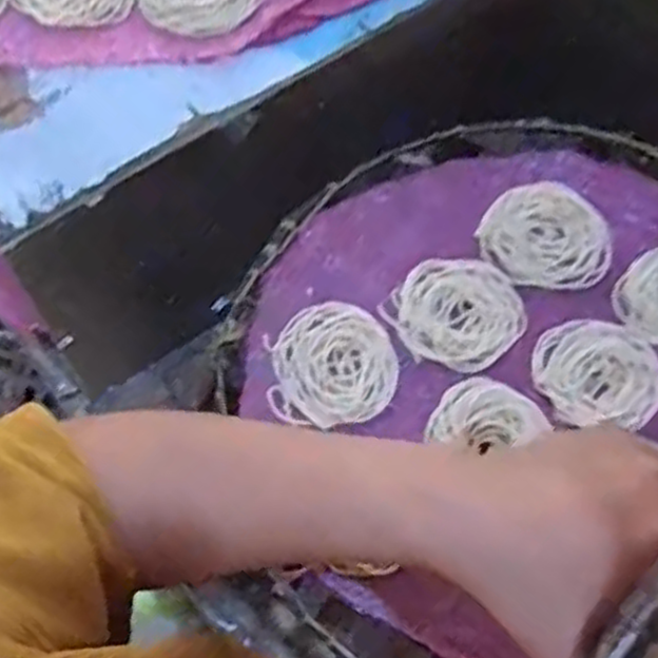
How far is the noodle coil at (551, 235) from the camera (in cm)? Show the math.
Endpoints: (475, 235), (610, 235)
Actual size ≈ 8.5 cm
Size in pixels = 610 - 475 = 135 px
Focal length ≈ 800 px
Distance from the camera = focal length * actual size / size in pixels = 800 * 8.5 / 135 = 50.4 cm
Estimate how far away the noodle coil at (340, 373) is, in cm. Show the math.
Endpoints: (270, 365), (399, 365)
Actual size ≈ 7.5 cm
Size in pixels = 399 - 270 = 129 px
Distance from the camera = focal length * actual size / size in pixels = 800 * 7.5 / 129 = 46.5 cm
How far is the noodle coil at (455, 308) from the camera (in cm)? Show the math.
Endpoints: (386, 317), (527, 318)
Actual size ≈ 8.4 cm
Size in pixels = sqrt((527 - 386)^2 + (318 - 317)^2) = 141 px
Distance from the camera = focal length * actual size / size in pixels = 800 * 8.4 / 141 = 47.7 cm
